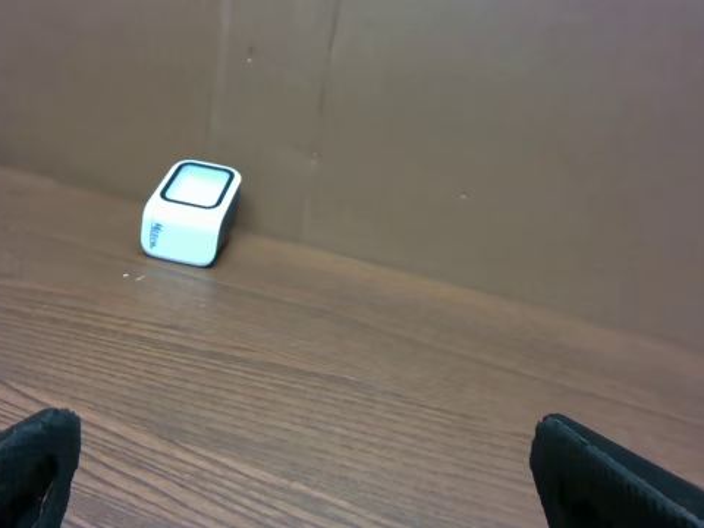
How far do you reckon the brown cardboard wall @ (502, 147) is from point (38, 163) (cm)? -> 67.6 cm
Distance, point (226, 41) to point (49, 203) (cm)? -> 32.1 cm
depth of point (49, 203)
(in cm) -> 60.5 cm
